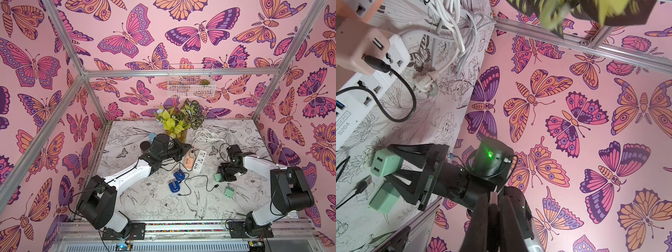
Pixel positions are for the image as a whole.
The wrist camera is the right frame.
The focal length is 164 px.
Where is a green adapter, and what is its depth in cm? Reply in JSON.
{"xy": [382, 163], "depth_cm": 28.3}
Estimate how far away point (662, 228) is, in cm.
55.8
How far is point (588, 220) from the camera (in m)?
0.596
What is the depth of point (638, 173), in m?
0.586
